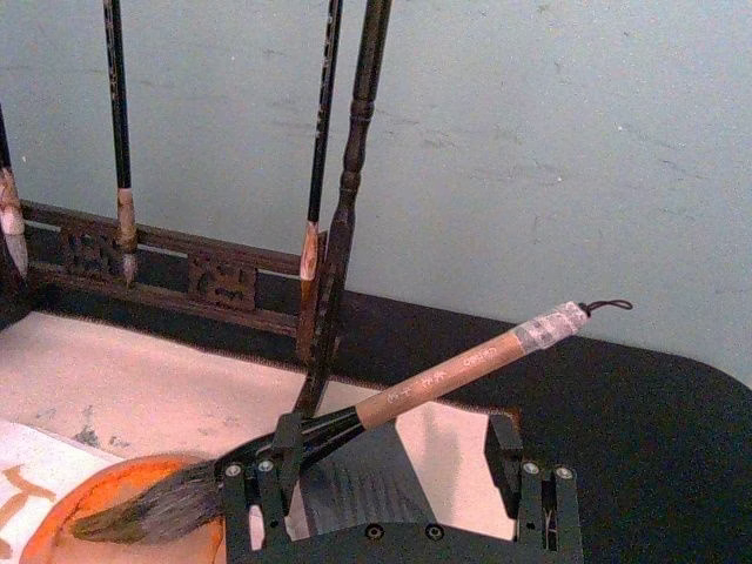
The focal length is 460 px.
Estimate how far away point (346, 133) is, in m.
0.43
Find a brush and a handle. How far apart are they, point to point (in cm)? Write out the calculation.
Brush: pixel (181, 502), depth ≈ 21.3 cm
Handle: pixel (555, 326), depth ≈ 20.6 cm
Gap across the image ≈ 18.9 cm
Depth gap = 21.3 - 20.6 = 0.7 cm
Total distance = √(gap across the image² + depth gap²) = √(18.9² + 0.7²) = 18.9 cm
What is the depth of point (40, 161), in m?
0.49
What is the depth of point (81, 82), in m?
0.45
